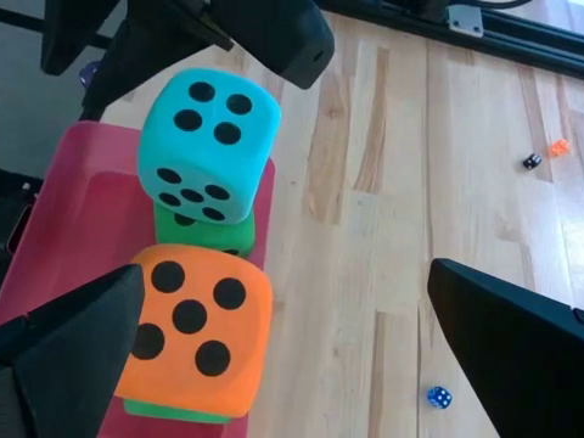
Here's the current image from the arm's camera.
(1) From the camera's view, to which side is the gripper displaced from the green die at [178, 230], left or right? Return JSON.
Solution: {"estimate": "right"}
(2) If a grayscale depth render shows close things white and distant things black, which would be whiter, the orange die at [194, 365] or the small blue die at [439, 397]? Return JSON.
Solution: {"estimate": "the orange die"}
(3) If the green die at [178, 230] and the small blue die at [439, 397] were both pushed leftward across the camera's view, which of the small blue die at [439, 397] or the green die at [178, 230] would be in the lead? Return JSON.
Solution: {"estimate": "the green die"}
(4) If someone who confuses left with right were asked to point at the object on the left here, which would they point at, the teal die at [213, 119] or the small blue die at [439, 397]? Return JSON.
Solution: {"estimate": "the small blue die"}
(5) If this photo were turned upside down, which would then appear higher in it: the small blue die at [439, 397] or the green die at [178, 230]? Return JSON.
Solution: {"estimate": "the small blue die"}
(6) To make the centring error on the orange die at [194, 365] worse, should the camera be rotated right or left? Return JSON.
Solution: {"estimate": "right"}
